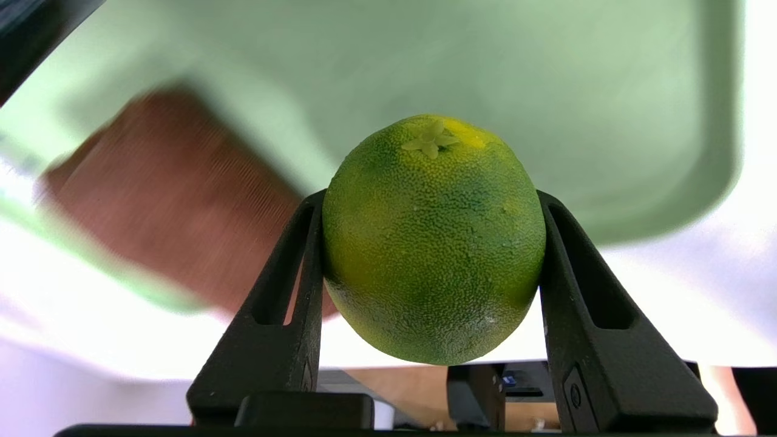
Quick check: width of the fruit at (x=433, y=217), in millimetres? 58 millimetres
